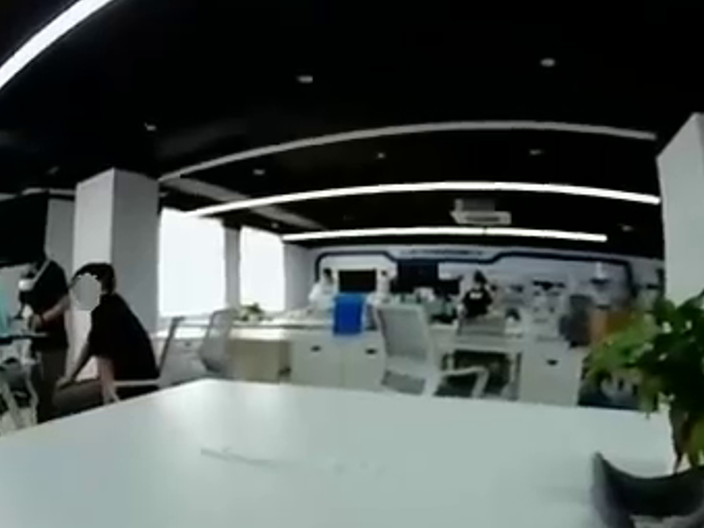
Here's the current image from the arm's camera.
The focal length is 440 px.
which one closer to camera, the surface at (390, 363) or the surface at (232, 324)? the surface at (390, 363)
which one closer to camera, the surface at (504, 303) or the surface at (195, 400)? the surface at (195, 400)
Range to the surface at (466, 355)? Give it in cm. 295cm
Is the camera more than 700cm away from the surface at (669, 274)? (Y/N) N
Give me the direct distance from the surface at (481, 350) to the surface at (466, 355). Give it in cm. 17cm
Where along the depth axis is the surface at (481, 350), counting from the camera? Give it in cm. 281cm
